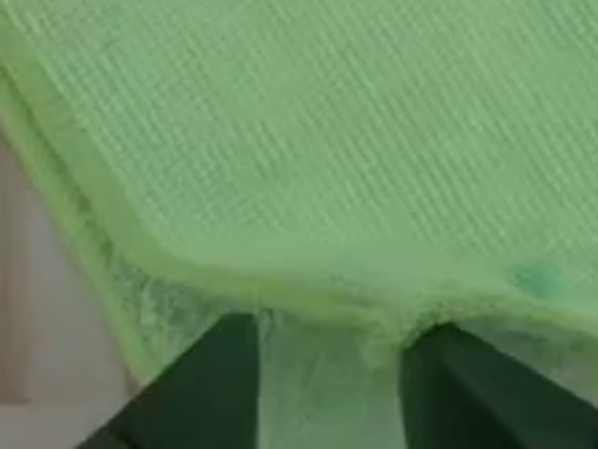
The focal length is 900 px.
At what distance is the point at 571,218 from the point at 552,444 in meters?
0.081

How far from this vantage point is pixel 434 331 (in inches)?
3.98

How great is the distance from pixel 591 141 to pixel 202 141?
64 millimetres

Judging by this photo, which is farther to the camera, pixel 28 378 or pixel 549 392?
pixel 28 378

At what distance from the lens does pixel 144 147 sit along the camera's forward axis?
0.476 ft

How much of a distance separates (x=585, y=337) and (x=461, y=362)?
0.060 metres

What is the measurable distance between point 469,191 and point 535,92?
20 millimetres

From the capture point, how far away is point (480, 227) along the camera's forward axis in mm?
147

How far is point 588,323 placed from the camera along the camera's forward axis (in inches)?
5.65

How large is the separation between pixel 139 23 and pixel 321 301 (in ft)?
0.181

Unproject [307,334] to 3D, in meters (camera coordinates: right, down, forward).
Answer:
(0.001, 0.018, 0.146)

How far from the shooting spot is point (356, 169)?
148 mm

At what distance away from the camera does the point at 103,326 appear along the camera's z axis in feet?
0.475

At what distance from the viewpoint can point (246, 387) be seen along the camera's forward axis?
0.297 feet

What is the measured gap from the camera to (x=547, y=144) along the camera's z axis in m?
0.150

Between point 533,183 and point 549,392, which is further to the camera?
point 533,183

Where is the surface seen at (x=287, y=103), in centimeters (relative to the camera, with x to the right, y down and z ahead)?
(-0.2, -2.0, 14.9)

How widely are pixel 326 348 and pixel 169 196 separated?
35 mm

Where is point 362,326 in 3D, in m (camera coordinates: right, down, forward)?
(0.010, 0.016, 0.145)

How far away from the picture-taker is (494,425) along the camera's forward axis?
78 millimetres
